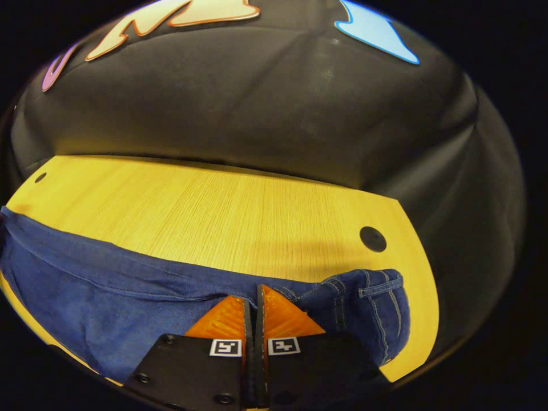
Q1. What's the depth of the spot at pixel <112, 225> in this frame?
A1. about 16.4 cm

Q2. How far does the camera sit from the spot at pixel <172, 301>?
A2. about 12.2 cm

Q3. The spot at pixel <274, 282> and the spot at pixel <257, 183>: which is further from the camera?
A3. the spot at pixel <257, 183>

Q4. Going by depth from the camera, is the spot at pixel <332, 161> the nearer one relative to the spot at pixel <178, 89>? Yes or no?
A4. no

Q5. how far between the spot at pixel <112, 225> and the spot at pixel <172, 301>
A5. about 14.2 cm

Q6. Looking at this photo, what's the depth of the spot at pixel <344, 157>?
A6. about 28.9 cm

Q7. Between the spot at pixel <257, 183> and the spot at pixel <332, 161>, what's the distance?
A7. about 13.6 cm

